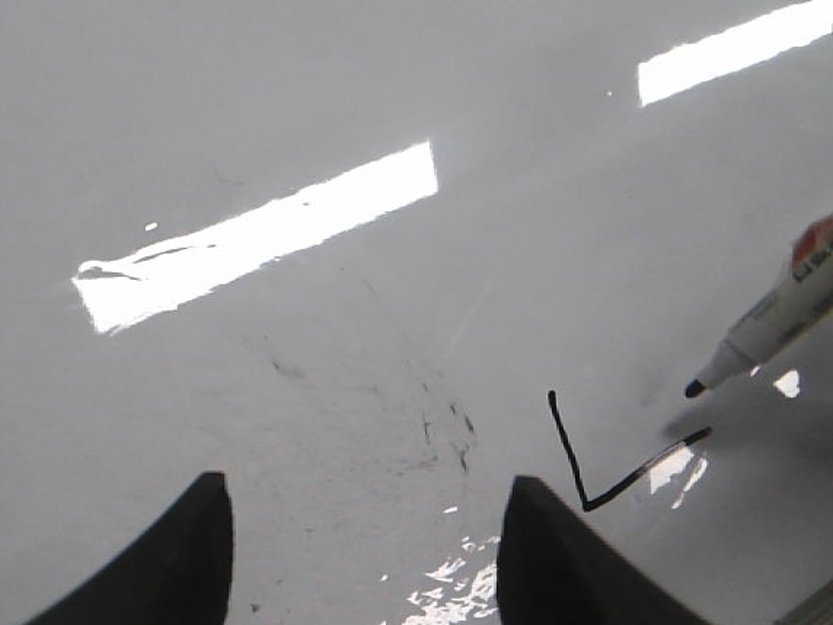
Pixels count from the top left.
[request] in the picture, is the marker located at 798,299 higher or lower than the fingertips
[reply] Higher.
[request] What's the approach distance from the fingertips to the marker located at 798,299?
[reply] Approximately 0.107 m.
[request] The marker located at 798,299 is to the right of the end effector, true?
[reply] yes
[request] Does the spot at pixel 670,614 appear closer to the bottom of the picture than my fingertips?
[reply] Yes.
